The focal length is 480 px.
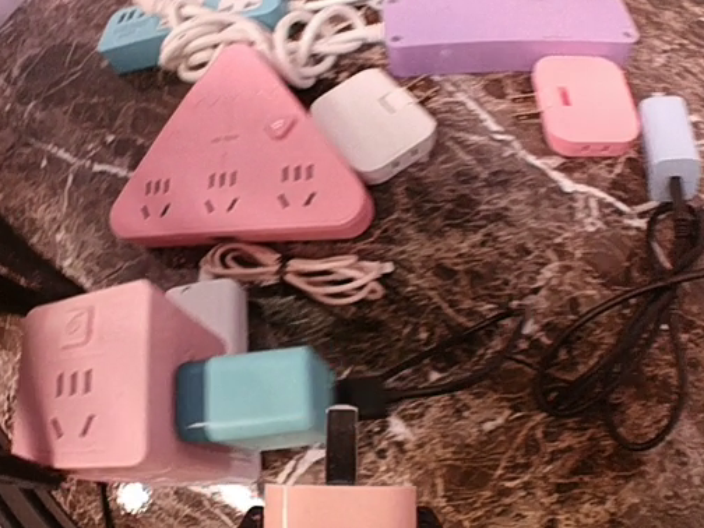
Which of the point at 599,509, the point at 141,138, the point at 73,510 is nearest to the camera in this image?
the point at 599,509

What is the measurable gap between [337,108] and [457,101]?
73 mm

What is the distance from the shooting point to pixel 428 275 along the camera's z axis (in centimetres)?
24.4

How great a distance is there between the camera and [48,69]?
38.0cm

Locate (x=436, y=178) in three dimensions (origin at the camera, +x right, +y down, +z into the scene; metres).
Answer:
(0.047, -0.048, 0.261)

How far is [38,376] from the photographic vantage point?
0.432ft

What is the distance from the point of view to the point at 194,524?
0.220 metres

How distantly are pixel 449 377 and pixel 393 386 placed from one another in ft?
0.091

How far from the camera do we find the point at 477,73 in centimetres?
28.1

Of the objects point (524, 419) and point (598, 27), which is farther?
point (598, 27)

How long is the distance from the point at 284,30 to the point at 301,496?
0.265 metres

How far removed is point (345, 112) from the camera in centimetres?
26.7

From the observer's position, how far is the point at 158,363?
133 mm

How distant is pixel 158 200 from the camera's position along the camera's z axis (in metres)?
0.252

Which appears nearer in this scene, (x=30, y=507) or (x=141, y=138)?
(x=30, y=507)

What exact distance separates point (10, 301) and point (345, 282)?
158 mm

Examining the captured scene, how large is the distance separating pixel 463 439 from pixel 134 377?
15.4 centimetres

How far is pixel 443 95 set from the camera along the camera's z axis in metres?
0.279

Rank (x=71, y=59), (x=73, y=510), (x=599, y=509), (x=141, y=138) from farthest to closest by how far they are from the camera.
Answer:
1. (x=71, y=59)
2. (x=141, y=138)
3. (x=73, y=510)
4. (x=599, y=509)

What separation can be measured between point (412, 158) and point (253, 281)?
111 millimetres

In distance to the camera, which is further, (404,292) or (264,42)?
(264,42)

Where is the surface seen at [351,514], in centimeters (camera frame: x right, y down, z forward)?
(0.0, 3.9, 6.8)

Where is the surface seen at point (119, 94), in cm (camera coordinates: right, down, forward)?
(-18.5, -13.8, 33.8)
